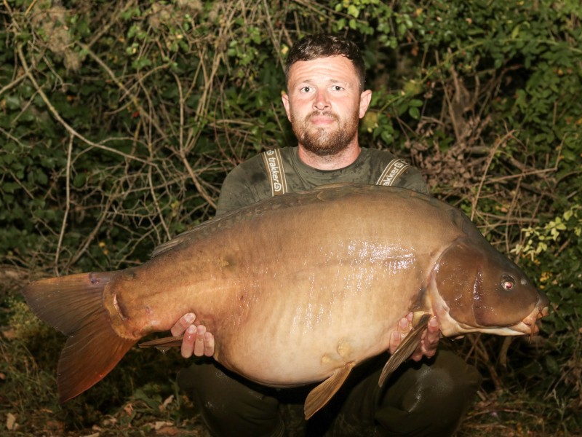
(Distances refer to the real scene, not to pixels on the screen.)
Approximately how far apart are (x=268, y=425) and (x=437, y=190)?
1.66m

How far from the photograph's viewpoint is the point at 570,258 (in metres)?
3.68

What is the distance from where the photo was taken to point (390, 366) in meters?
2.16

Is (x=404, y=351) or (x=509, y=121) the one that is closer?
(x=404, y=351)

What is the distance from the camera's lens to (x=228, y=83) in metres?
4.56

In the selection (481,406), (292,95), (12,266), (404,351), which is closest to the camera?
(404,351)

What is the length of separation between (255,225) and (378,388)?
32.7 inches

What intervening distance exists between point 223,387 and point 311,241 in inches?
27.9

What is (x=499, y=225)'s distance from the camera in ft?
13.3

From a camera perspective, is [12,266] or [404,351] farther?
[12,266]

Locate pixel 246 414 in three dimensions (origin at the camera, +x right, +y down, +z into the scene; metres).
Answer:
(-0.15, 0.66, 2.67)

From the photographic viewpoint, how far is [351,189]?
229 cm

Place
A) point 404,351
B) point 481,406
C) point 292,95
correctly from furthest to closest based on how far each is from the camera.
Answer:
point 481,406 > point 292,95 > point 404,351

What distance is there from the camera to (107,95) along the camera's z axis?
4698 millimetres

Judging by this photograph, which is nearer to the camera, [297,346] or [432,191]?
[297,346]

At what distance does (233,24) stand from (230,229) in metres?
2.37

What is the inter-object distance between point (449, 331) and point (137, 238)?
2734mm

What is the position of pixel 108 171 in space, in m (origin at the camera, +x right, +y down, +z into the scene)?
(-1.06, -0.27, 4.58)

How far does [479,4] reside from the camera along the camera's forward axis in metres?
4.14

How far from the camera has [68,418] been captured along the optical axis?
347cm

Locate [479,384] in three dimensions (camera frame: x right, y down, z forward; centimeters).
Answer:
(64, 56, 268)

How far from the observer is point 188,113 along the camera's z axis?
4.57 meters

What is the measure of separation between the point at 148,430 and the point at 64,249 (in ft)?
4.71
